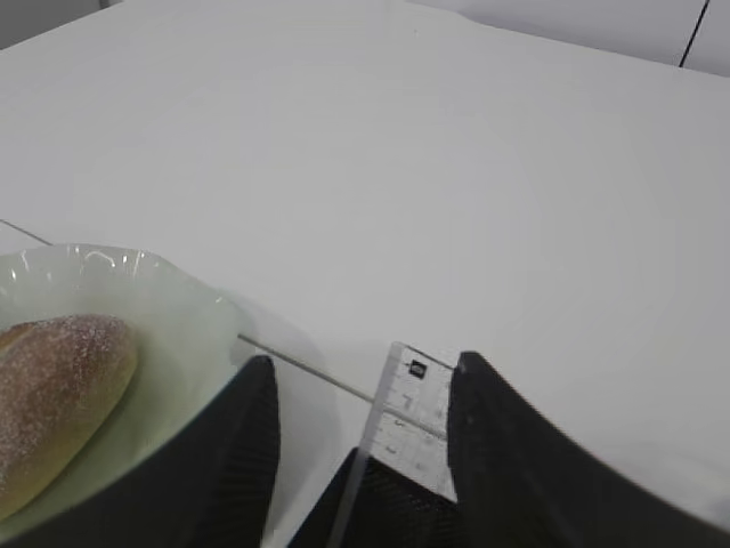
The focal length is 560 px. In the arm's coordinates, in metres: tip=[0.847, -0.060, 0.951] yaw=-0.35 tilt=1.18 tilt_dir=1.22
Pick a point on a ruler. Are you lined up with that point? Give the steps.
Ruler: at (411, 416)
Going straight down, the gripper lands at: (354, 537)
Error right in the picture ≈ 0.016 m
Error up in the picture ≈ 0.017 m
Picture right, in the arm's axes = (cos(yaw), sin(yaw)) = (cos(-0.35), sin(-0.35)) = (0.939, -0.343)
Picture up, in the arm's axes = (-sin(yaw), cos(yaw)) = (0.343, 0.939)
Move = error right × picture right + error up × picture up = 0.016 × (0.939, -0.343) + 0.017 × (0.343, 0.939) = (0.021, 0.010) m
New position = tip + move = (0.847, -0.060) + (0.021, 0.010) = (0.868, -0.050) m
Distance to move = √(0.021² + 0.010²) = 0.023 m
Lined up (within 0.02 m)? 0.023 ≥ 0.02, so no
